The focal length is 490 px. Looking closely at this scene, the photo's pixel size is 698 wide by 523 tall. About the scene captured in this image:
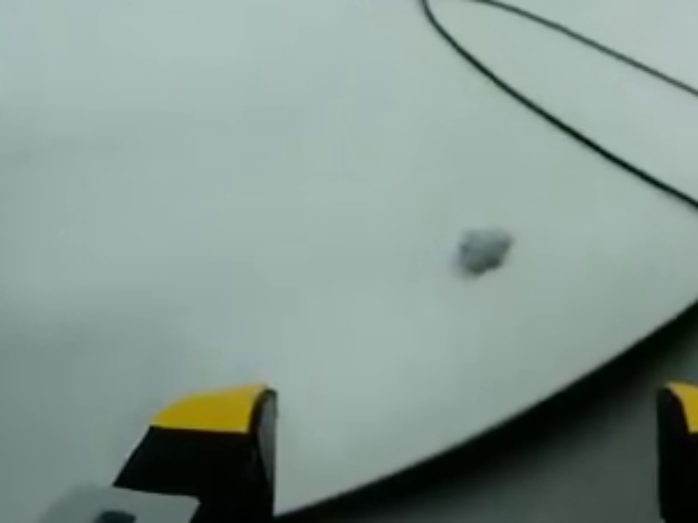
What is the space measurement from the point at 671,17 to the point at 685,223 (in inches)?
24.57

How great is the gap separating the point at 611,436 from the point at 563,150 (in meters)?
0.249

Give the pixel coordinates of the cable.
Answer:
(609, 147)

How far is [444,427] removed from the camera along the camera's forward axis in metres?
0.236

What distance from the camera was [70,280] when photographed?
25.6cm

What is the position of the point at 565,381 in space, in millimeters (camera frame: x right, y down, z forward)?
(120, 74, 255)

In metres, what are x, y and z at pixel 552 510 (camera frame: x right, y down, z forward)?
(0.094, 0.133, 0.212)

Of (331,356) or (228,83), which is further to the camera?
(228,83)

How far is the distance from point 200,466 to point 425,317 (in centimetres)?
20.2

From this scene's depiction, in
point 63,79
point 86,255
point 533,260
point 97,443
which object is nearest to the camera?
point 97,443

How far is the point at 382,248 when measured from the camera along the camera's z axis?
0.979 feet

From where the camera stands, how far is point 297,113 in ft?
1.189

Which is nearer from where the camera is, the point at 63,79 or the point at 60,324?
the point at 60,324

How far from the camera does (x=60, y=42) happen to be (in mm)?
385

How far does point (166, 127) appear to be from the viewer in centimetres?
33.7

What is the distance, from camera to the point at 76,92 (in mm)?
347

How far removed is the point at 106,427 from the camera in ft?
0.702

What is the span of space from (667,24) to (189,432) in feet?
3.009
